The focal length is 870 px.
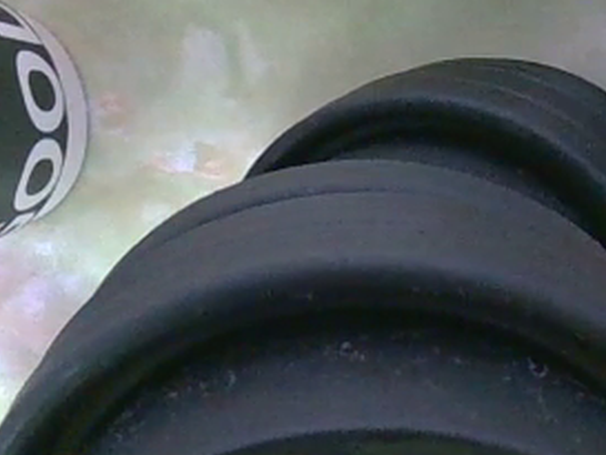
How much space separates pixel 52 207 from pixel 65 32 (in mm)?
47

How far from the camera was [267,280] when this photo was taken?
0.08 m

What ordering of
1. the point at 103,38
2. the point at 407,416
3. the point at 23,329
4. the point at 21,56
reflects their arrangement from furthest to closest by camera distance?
the point at 23,329, the point at 103,38, the point at 21,56, the point at 407,416

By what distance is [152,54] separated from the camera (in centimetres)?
23.3

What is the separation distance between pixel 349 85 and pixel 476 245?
0.461ft

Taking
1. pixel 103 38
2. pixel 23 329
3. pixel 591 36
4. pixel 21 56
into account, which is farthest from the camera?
pixel 23 329

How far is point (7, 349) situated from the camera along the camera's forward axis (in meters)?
0.26

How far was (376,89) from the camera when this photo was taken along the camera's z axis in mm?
151

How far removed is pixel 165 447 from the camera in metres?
0.07

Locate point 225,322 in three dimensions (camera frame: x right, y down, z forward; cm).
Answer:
(-0.7, 0.9, 7.9)

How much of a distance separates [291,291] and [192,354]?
0.01 metres

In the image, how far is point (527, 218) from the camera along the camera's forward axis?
95 millimetres

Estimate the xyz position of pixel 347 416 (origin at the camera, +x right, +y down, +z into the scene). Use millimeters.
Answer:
(4, 15, 68)

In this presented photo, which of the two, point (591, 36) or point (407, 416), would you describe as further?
point (591, 36)

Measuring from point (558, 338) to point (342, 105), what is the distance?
8.1 centimetres

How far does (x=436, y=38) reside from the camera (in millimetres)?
208

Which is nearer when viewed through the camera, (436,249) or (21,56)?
(436,249)

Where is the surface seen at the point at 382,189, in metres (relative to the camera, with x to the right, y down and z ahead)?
(0.009, -0.004, 0.095)

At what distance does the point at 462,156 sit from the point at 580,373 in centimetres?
6.3

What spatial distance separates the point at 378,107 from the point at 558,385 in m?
0.08

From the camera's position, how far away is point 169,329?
0.257 ft

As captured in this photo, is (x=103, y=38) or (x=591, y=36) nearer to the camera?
(x=591, y=36)

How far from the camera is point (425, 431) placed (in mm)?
66
